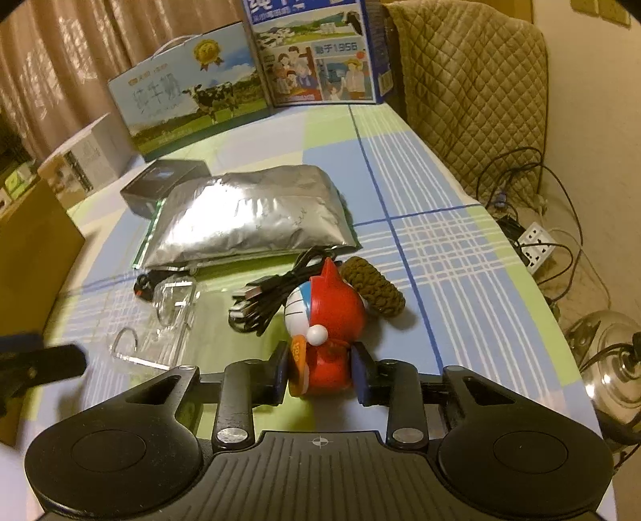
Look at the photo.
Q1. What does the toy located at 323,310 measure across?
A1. It measures about 1.5 inches.

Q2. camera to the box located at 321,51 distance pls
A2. Depth: 15.9 inches.

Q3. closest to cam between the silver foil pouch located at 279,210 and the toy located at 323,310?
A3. That would be the toy.

